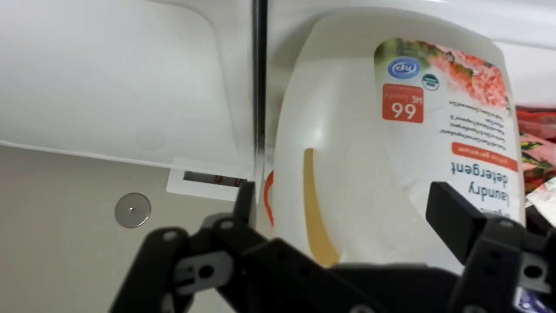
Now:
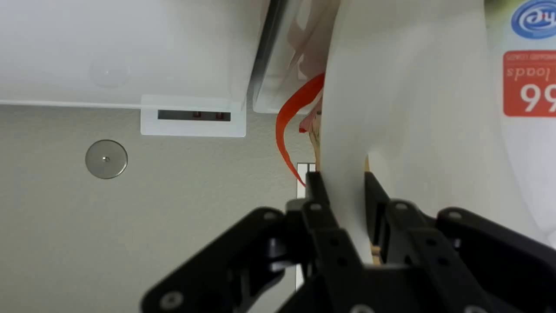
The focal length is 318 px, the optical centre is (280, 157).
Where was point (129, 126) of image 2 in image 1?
[158, 183]
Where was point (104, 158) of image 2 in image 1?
[131, 209]
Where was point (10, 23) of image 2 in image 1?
[81, 91]
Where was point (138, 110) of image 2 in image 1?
[168, 170]
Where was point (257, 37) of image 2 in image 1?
[250, 112]
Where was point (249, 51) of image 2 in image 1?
[247, 123]
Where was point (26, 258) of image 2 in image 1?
[42, 293]
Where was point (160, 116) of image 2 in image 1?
[185, 177]
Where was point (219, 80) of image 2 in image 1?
[229, 146]
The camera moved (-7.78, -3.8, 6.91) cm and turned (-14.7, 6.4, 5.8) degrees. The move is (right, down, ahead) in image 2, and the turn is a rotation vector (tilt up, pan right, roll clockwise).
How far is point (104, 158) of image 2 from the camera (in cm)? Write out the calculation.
In image 1: (131, 209)
Lens distortion: small
With the camera's turn undone = (131, 209) rotated by (14.7, -6.4, -5.8) degrees = (90, 145)
Shift in x = 90 - 104 = -14 px
Pixels from centre = 90 - 280 = -190 px
Depth = (focal length * move right - pixels from centre * move ahead) / shift = (318 * (-7.78) - (-190) * 6.91) / (-14) = (-2474.04 - (-1312.9)) / (-14) = -1161.14 / (-14) = 82.9 cm
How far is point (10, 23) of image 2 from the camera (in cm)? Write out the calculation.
In image 1: (81, 91)
Lens distortion: small
With the camera's turn undone = (81, 91) rotated by (14.7, -6.4, -5.8) degrees = (-5, 16)
Shift in x = -5 - 10 = -15 px
Pixels from centre = -5 - 280 = -285 px
Depth = (focal length * move right - pixels from centre * move ahead) / shift = (318 * (-7.78) - (-285) * 6.91) / (-15) = (-2474.04 - (-1969.35)) / (-15) = -504.69 / (-15) = 33.6 cm
